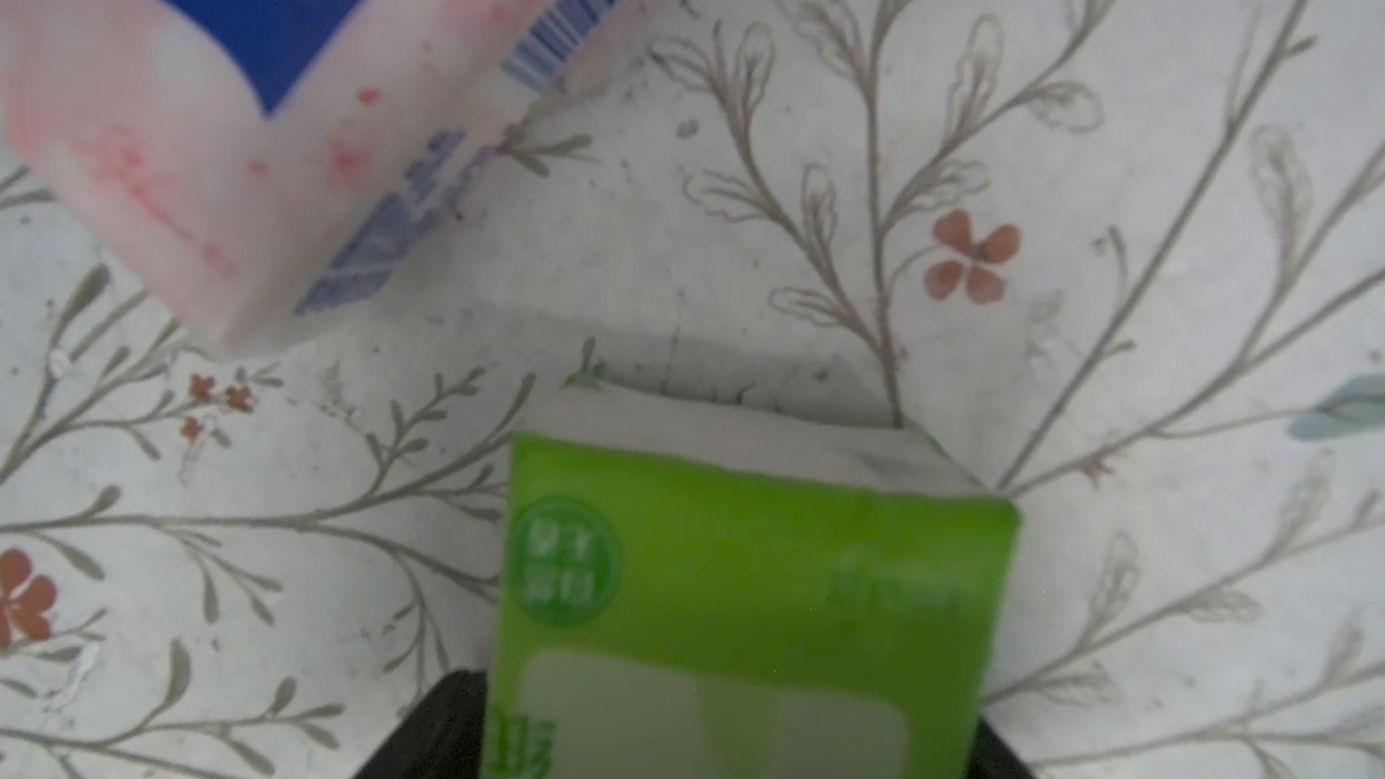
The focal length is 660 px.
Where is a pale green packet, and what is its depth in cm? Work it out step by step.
Pixel: (757, 570)
Edges: (495, 653), (978, 701)
Size in pixels = √((978 - 495)² + (701 - 653)²) = 485 px
Physical size ≈ 5.0 cm
Depth = focal length · physical size / size in pixels = 660 · 5.0 / 485 = 6.8 cm
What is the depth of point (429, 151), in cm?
7.2
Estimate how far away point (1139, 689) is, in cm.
10.2
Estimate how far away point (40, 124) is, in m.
0.065
